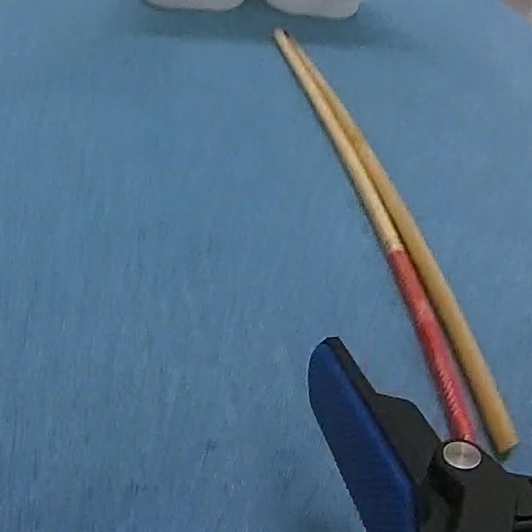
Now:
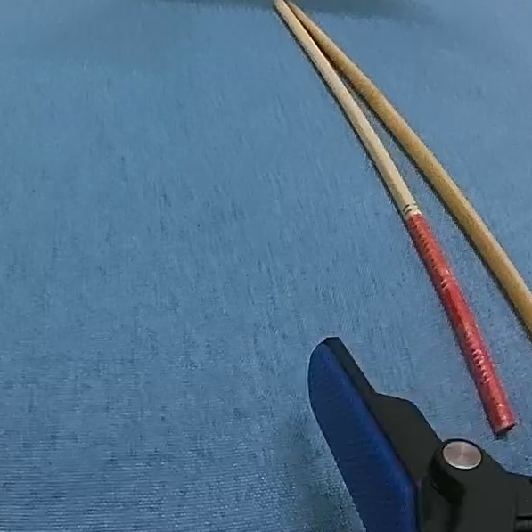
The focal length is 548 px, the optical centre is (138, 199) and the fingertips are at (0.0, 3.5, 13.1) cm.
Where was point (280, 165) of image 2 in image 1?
[261, 200]
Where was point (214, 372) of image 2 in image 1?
[188, 406]
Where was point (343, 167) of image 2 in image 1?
[326, 202]
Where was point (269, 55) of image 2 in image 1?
[252, 89]
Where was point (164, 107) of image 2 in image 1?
[147, 143]
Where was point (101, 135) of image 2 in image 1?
[83, 170]
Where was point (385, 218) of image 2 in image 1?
[366, 252]
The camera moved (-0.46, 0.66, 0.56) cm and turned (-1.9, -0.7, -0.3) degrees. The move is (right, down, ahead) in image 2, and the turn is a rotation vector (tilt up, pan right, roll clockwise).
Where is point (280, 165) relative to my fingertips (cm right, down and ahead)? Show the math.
Same point in image 1: (261, 200)
Lens distortion: too large to triangulate
Depth by eye ≈ 19.1 cm
Right of the camera ≈ 5.1 cm
Down from the camera ≈ -1.2 cm
Offset = (right, down, depth) − fingertips = (5.1, -1.2, 19.1) − (0.0, 3.5, 13.1) = (5.1, -4.7, 6.0) cm
Between the fingers? no
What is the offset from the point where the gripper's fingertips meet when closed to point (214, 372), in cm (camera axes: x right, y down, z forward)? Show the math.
Same point in image 1: (188, 406)
Lens distortion: large, but it has little effect on this depth
Corrected for the turn = (188, 406) rotated by (1.9, 0.7, 0.3) degrees = (193, 386)
Disparity in x = 193 − 214 = -21 px
Pixels from centre = 193 − 138 = 55 px
Depth = (focal length × move right − pixels from centre × move ahead) / disparity = (548 × (-0.46) − 55 × 0.56) / (-21) = (-252.08 − 30.8) / (-21) = -282.88 / (-21) = 13.5 cm
Right of the camera ≈ 2.0 cm
Down from the camera ≈ 4.4 cm
Offset = (right, down, depth) − fingertips = (2.0, 4.4, 13.5) − (0.0, 3.5, 13.1) = (2.0, 0.9, 0.4) cm
Between the fingers? maybe
